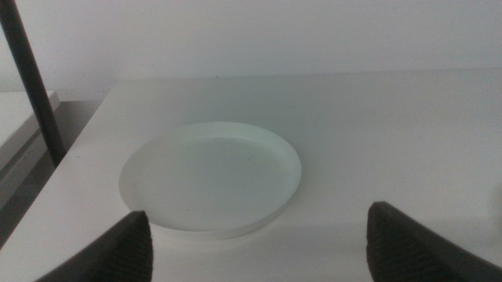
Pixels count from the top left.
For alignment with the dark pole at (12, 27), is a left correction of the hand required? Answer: Yes.
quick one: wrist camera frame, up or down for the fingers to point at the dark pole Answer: Up.
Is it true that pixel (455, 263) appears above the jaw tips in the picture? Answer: No.
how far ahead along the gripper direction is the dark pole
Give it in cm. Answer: 30.6 cm.
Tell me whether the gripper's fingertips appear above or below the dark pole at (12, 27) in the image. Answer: Below.
